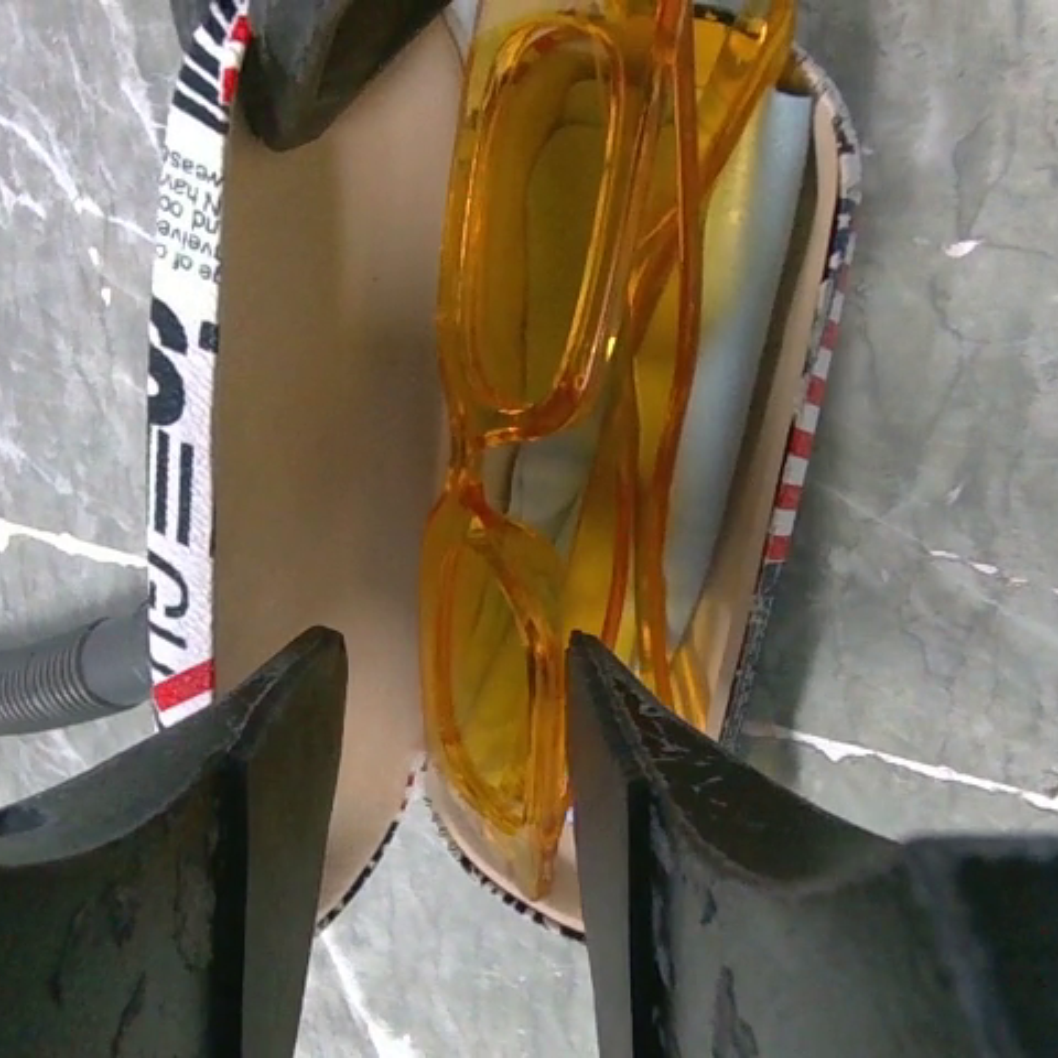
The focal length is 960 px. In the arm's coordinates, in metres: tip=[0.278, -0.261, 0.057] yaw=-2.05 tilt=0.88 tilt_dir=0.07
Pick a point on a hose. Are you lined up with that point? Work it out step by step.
Hose: at (49, 684)
Where the gripper would land if it went straight down: (521, 618)
Error right in the image ≈ -0.142 m
Error up in the image ≈ -0.039 m
Image right, in the arm's axes = (cos(yaw), sin(yaw)) = (cos(-2.05), sin(-2.05)) = (-0.461, -0.887)
Image up, in the arm's axes = (-sin(yaw), cos(yaw)) = (0.887, -0.461)
Move = error right * image right + error up * image up = -0.142 * (-0.461, -0.887) + (-0.039) * (0.887, -0.461) = (0.031, 0.144) m
Target = tip + move = (0.278, -0.261) + (0.031, 0.144) = (0.309, -0.117) m
Distance to move = sqrt(0.031^2 + 0.144^2) = 0.147 m
Lined up (within 0.02 m)? 0.147 >= 0.02, so no
